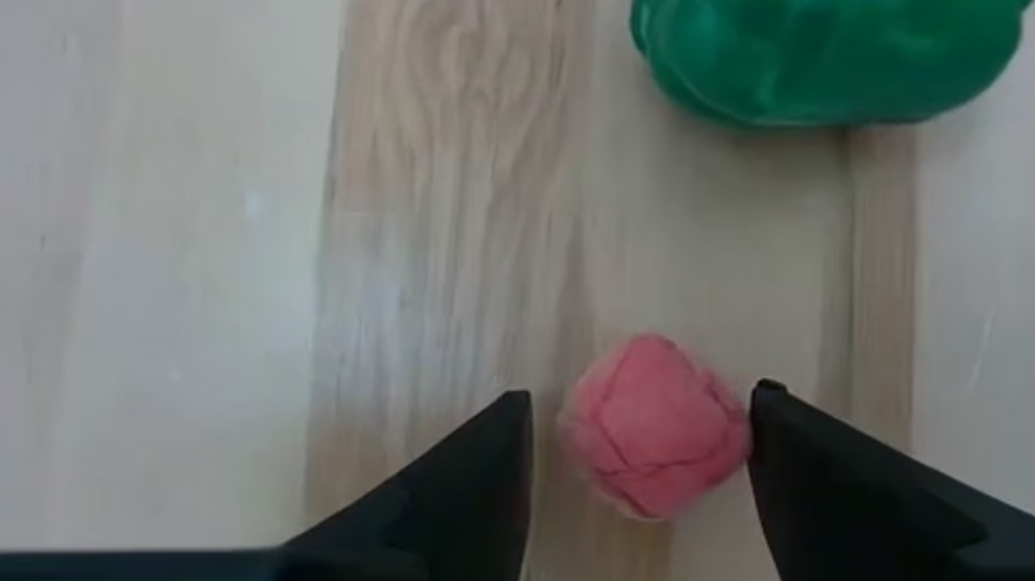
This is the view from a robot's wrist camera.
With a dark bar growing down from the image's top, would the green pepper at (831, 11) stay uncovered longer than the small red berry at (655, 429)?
no
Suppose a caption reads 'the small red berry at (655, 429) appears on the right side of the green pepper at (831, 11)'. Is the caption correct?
no
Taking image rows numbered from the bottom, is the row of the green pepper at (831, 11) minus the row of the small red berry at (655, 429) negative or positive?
positive
